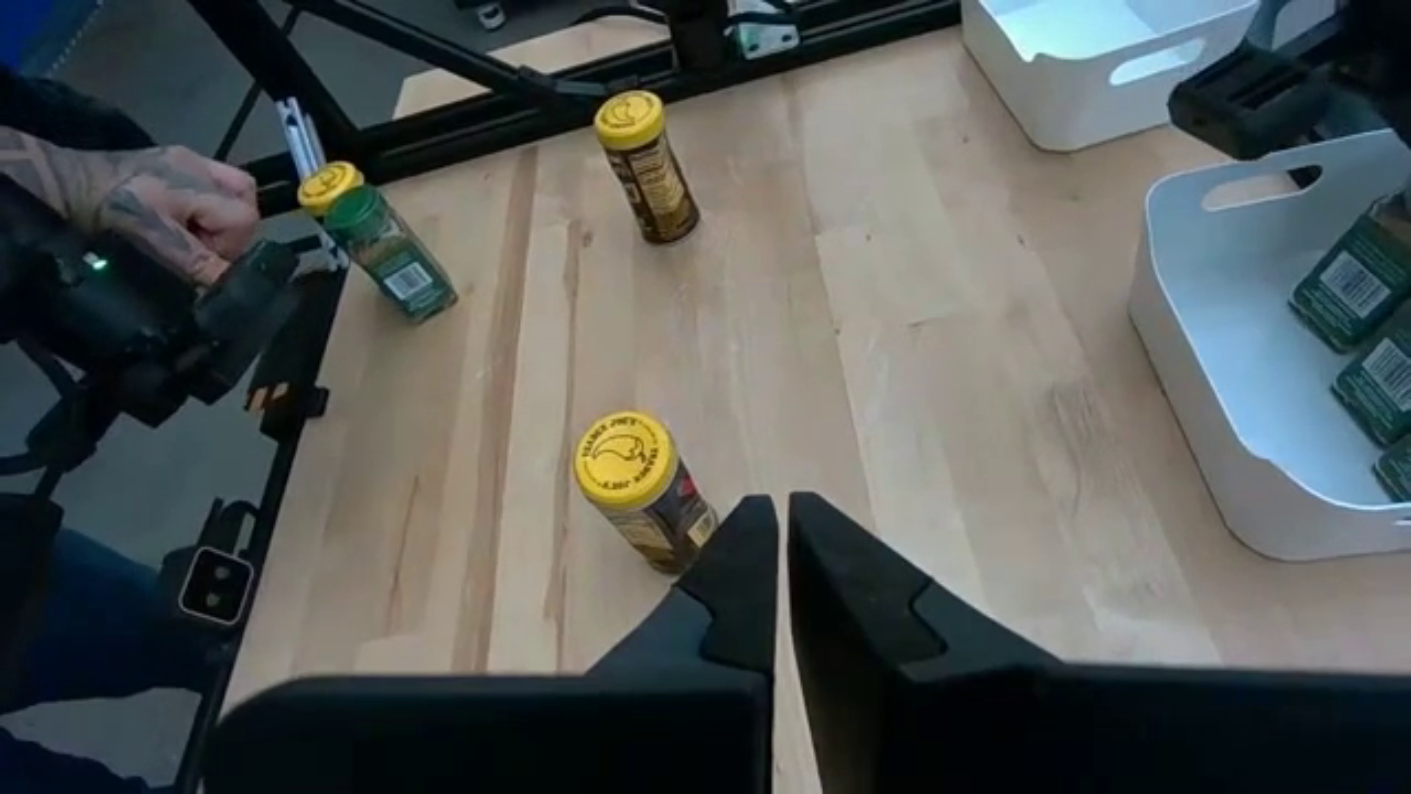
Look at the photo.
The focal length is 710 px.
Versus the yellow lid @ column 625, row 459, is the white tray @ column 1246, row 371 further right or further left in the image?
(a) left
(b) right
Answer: (b)
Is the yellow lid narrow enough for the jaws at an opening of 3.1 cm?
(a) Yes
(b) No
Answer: (b)
